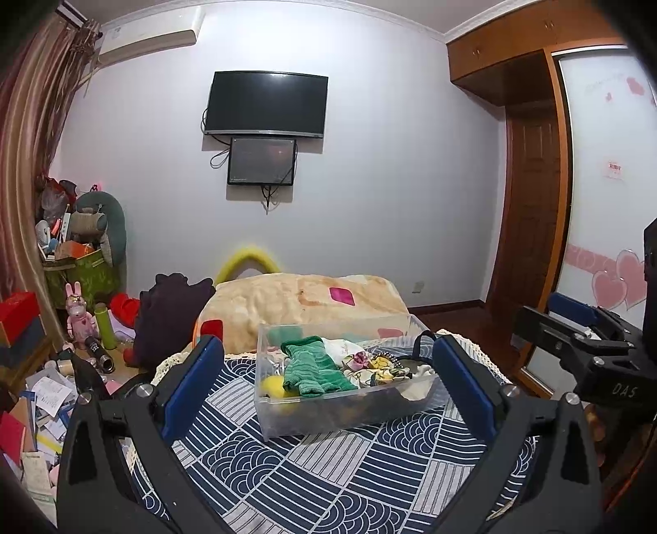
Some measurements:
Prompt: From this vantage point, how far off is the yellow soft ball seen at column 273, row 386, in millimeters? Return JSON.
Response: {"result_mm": 239}

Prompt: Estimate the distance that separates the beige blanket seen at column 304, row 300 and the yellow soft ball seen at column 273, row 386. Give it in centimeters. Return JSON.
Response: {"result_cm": 55.1}

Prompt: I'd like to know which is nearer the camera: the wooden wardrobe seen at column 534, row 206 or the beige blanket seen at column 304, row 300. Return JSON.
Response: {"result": "beige blanket"}

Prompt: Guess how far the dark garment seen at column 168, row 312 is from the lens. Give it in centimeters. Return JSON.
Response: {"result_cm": 64.8}

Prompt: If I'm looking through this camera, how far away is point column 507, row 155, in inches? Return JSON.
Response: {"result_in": 68.3}

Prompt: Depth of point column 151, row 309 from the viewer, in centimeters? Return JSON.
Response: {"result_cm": 64.2}

